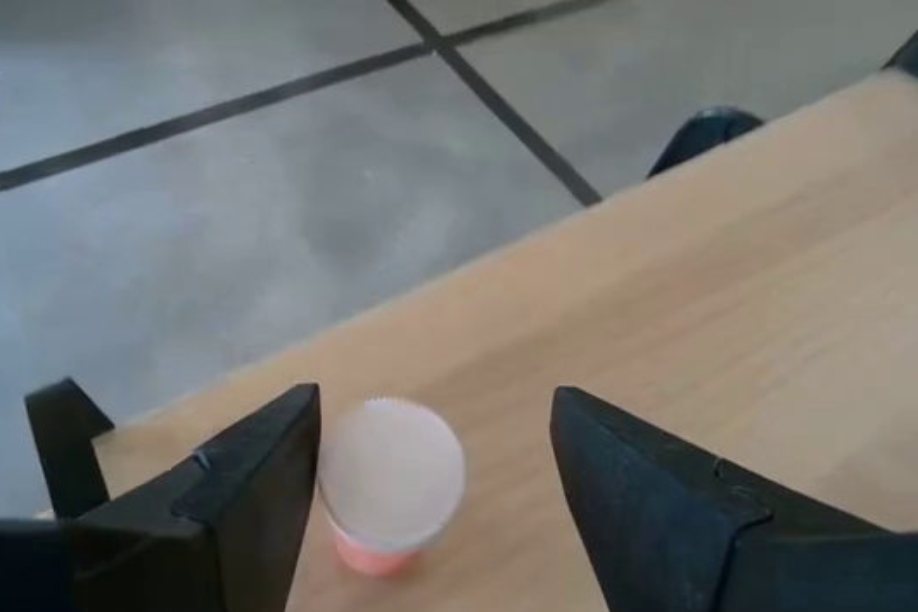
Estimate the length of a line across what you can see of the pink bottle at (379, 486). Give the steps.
Real size ~ 2.5 cm
Edges: (318, 486), (464, 486)
Size in pixels = 464 - 318 = 146 px
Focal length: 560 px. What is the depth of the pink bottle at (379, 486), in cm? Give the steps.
Distance = focal length * real size / size in pixels = 560 * 2.5 / 146 = 9.6 cm
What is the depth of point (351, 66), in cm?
181.0
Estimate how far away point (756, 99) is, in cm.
185.8
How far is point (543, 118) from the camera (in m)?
1.731
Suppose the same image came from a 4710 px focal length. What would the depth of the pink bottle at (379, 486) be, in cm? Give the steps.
Distance = focal length * real size / size in pixels = 4710 * 2.5 / 146 = 80.7 cm
